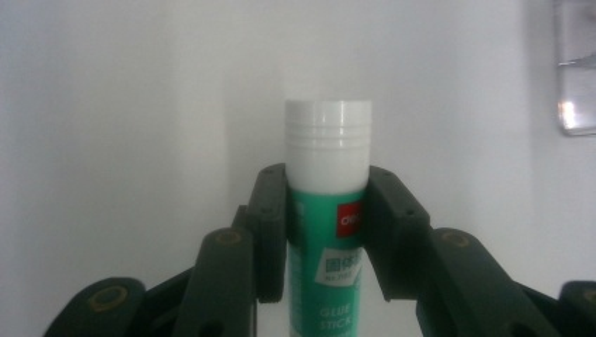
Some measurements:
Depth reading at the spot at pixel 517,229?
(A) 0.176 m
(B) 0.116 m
A
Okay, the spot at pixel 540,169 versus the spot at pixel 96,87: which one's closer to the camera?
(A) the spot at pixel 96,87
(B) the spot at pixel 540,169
A
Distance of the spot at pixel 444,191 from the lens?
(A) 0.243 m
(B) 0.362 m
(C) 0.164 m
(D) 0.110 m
C
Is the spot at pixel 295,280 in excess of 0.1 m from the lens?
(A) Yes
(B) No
B
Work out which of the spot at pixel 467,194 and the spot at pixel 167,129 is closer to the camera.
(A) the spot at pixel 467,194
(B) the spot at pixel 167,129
B
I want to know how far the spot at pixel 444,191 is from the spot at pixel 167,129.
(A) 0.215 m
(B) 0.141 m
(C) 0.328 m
B
